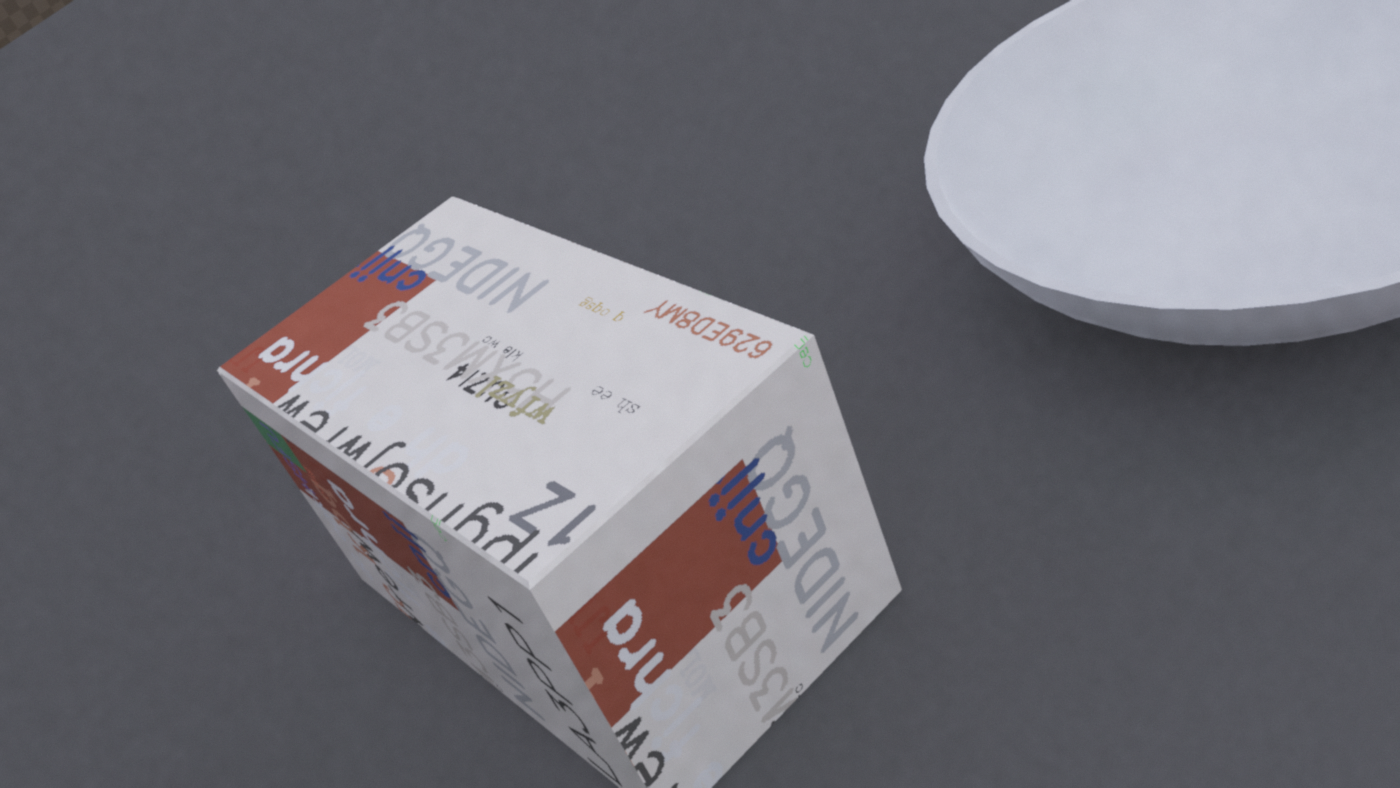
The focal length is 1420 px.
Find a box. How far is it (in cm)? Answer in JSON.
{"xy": [580, 484], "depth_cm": 24.6}
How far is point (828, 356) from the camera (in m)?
0.37
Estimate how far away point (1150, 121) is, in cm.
38.7
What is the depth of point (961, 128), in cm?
36.9
